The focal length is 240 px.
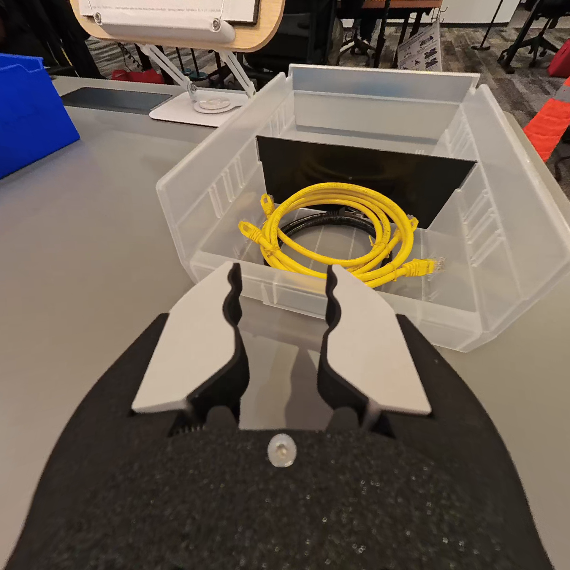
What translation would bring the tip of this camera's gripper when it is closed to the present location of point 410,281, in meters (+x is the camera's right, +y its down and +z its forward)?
(0.116, 0.007, 0.078)

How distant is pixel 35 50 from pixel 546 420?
5.920 feet

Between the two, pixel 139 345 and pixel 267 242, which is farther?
pixel 267 242

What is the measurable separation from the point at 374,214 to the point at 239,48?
30.2 cm

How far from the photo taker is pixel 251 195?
244mm

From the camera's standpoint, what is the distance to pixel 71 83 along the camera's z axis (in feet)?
2.011

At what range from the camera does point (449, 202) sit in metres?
0.221

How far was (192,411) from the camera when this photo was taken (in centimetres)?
6.2

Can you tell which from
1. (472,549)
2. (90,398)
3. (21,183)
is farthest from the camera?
(21,183)

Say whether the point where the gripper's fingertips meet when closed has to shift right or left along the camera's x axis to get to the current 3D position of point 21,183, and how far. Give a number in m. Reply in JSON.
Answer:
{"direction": "left", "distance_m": 0.369}

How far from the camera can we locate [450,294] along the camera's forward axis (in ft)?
0.586

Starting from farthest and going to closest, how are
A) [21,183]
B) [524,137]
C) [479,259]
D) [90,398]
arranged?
[524,137]
[21,183]
[479,259]
[90,398]

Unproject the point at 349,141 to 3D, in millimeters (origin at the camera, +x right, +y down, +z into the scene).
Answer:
(91, -203, 340)

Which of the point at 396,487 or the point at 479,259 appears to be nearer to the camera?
the point at 396,487

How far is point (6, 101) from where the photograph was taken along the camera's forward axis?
31.8cm

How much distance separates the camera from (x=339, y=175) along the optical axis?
24.2 cm

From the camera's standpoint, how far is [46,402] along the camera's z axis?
167 millimetres

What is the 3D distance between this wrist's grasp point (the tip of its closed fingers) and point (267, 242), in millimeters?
65

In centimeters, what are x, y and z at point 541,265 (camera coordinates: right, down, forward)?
(12.3, -0.9, 11.5)

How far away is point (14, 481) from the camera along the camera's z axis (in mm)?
141

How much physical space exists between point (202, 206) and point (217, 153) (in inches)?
1.80

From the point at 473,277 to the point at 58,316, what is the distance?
32.8cm

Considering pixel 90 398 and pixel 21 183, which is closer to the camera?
pixel 90 398

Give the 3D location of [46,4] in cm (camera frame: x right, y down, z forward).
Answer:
(-101.9, -119.7, 102.1)

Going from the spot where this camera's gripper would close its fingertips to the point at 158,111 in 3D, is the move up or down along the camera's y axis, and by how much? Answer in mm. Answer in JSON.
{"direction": "up", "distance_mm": 336}

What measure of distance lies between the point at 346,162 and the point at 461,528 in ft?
0.814

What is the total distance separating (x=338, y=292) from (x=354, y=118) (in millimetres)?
317
